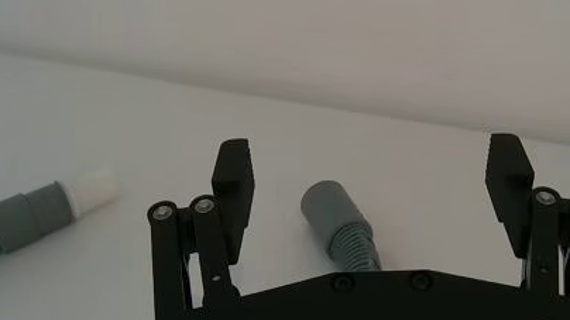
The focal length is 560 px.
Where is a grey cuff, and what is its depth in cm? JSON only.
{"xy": [329, 212], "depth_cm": 29.0}
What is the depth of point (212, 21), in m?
0.446
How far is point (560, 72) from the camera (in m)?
0.395
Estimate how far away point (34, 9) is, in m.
0.482
